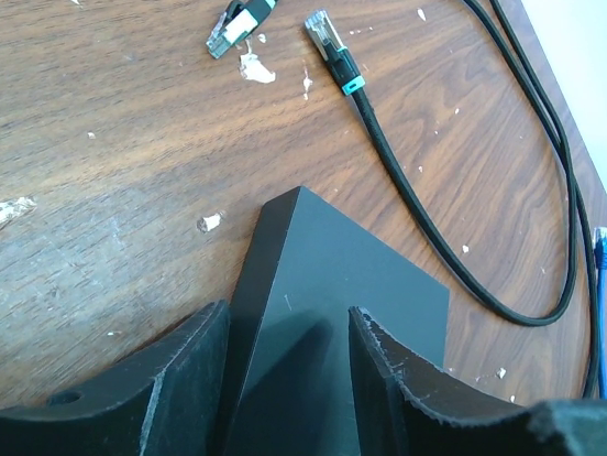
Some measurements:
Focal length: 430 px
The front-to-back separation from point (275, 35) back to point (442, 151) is 7.9cm.
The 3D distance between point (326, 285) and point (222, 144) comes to 7.1cm.
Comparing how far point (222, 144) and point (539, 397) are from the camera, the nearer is point (222, 144).
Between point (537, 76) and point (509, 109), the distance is 9.0cm.
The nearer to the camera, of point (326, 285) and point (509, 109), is point (326, 285).
